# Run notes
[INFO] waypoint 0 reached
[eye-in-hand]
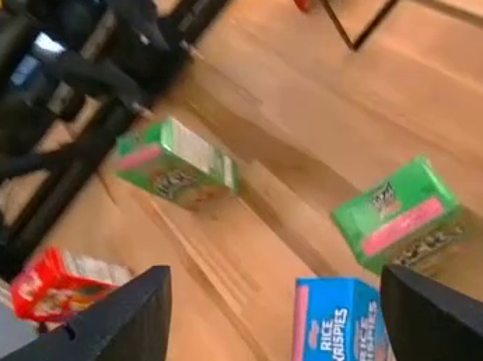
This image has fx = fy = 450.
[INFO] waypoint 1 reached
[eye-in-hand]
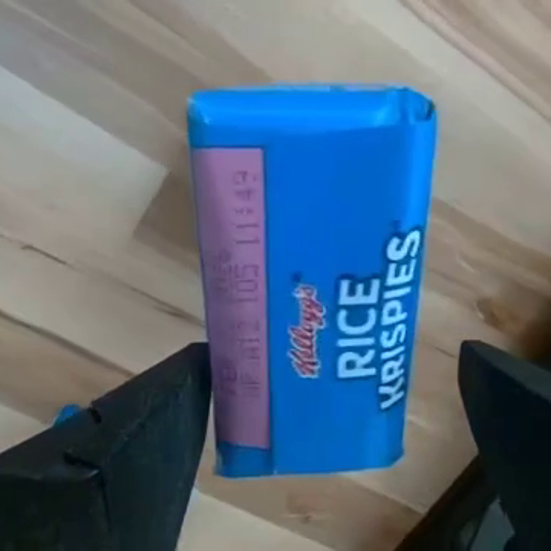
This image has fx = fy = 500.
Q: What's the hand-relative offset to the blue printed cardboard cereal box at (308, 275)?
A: Should be 0.008 metres to the left, 0.026 metres up and 0.018 metres back.
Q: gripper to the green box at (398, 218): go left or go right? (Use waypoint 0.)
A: The green box at (398, 218)? right.
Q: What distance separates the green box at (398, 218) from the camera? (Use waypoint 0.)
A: It's 0.281 metres away.
